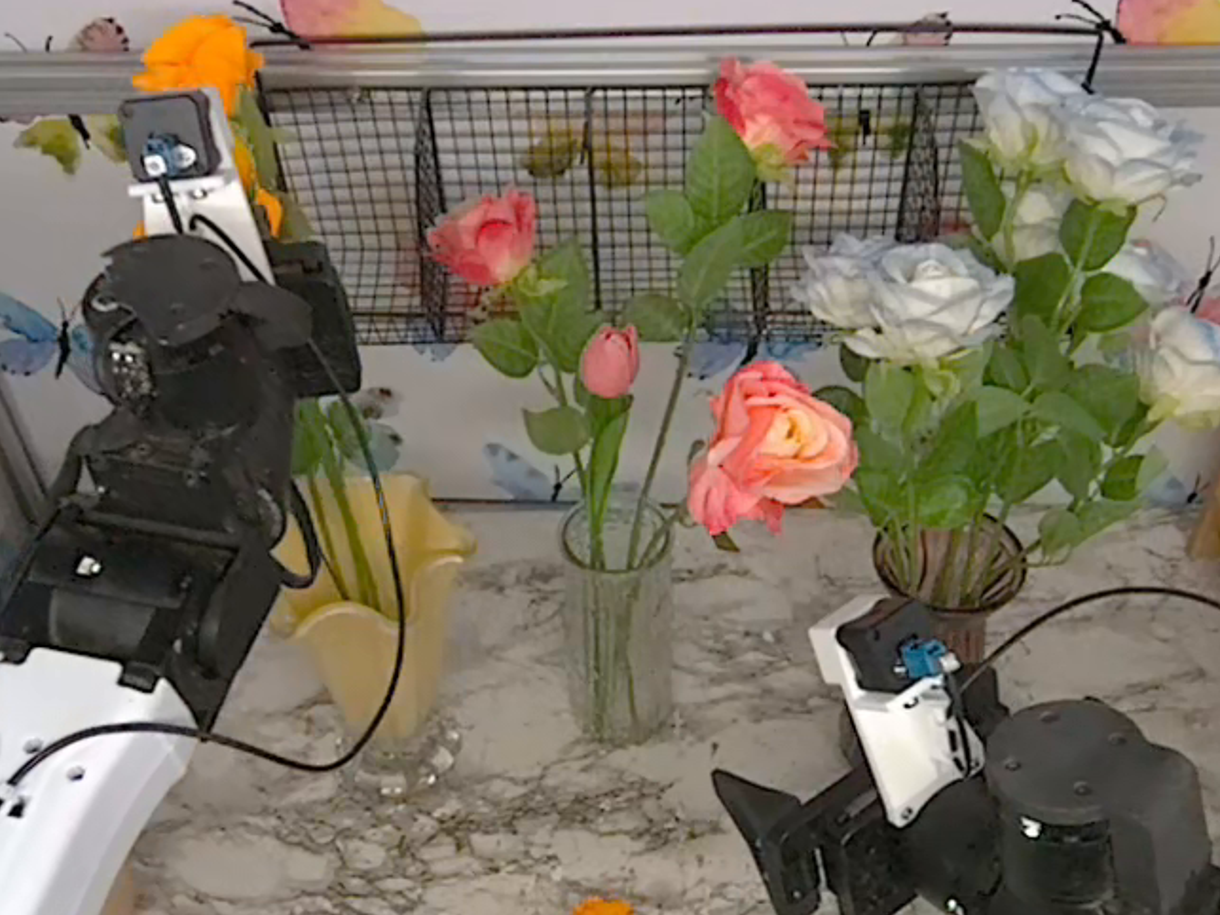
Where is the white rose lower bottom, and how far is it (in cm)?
(907, 300), 76.2 cm
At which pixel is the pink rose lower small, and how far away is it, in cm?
(610, 357), 87.2 cm
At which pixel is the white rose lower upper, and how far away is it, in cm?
(881, 295), 76.2 cm
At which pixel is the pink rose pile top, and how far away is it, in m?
(776, 447), 0.666 m
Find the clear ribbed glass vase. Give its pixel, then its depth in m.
(617, 553), 0.993 m
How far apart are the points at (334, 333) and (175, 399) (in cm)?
14.5
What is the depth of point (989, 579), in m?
0.925
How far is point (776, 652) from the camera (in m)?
1.139
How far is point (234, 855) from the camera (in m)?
1.021
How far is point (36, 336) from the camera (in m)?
1.143
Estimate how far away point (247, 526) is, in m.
0.544
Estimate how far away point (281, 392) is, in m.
0.606
